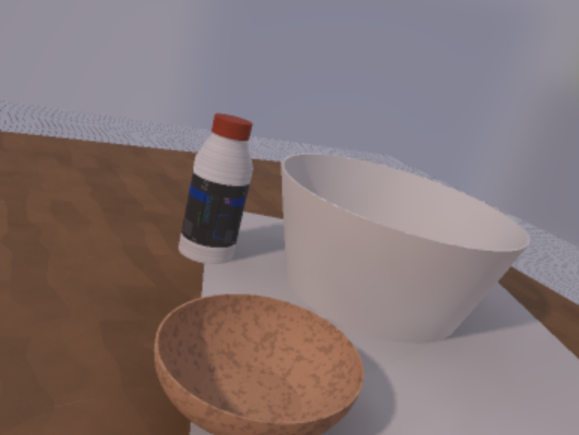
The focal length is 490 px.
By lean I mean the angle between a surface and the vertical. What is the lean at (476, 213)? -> roughly 15 degrees
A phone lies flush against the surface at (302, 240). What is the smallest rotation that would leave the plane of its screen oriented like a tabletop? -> roughly 74 degrees
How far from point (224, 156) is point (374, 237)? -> roughly 14 centimeters
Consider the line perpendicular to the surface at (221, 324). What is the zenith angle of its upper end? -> roughly 54 degrees
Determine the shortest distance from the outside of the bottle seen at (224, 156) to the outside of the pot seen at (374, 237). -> roughly 2 centimeters
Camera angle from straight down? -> roughly 71 degrees
